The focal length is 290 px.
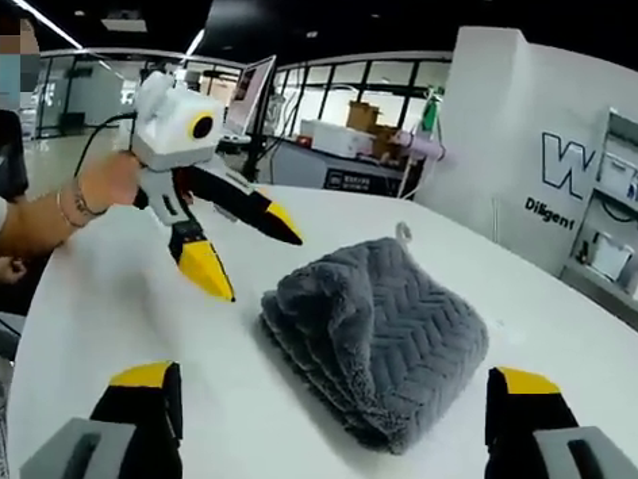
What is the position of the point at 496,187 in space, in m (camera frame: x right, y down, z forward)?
(1.542, -0.449, 2.106)

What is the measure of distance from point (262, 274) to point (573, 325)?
0.633 metres

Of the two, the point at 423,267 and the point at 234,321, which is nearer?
the point at 234,321

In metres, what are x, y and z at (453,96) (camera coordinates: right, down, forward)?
(1.289, -1.386, 2.290)

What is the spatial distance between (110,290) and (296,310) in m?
0.215

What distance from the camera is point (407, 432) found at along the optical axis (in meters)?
0.153

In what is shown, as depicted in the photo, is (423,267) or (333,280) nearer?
(333,280)

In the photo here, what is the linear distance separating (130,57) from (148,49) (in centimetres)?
41.7

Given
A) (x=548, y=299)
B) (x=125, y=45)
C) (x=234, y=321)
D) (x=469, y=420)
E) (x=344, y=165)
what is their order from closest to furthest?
(x=469, y=420) → (x=234, y=321) → (x=548, y=299) → (x=344, y=165) → (x=125, y=45)

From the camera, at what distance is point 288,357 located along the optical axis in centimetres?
24.9

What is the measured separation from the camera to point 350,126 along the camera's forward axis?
277.5cm

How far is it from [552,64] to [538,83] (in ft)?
0.908

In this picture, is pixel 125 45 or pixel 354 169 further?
pixel 125 45

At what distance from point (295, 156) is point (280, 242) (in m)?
2.124

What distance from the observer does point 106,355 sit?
0.178m

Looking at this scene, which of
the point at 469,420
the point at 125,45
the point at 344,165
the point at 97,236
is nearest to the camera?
the point at 469,420

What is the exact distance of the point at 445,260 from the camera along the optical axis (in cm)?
59.2

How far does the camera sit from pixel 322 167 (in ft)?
7.342

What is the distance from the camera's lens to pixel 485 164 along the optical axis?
2.144 m

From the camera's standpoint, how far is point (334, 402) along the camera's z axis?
0.196 metres

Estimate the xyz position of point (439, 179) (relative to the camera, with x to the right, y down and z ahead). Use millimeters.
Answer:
(1141, -569, 2486)

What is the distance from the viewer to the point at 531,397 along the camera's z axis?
2.53 inches

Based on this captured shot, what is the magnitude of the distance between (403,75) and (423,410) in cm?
425.6
